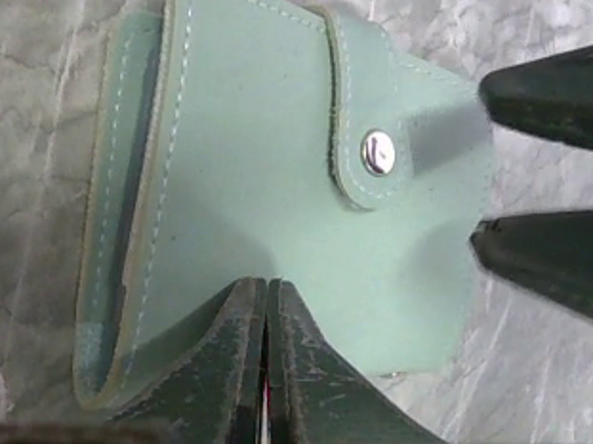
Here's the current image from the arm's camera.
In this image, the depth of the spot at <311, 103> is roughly 0.15 m.
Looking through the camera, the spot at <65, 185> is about 0.13 m away.
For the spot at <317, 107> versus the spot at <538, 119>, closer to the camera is the spot at <538, 119>.
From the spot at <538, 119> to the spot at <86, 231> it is 0.08 m.
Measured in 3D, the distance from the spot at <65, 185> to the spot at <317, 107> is 0.05 m.
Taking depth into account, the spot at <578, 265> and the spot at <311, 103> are 0.06 m apart.
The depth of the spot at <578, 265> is 0.14 m.
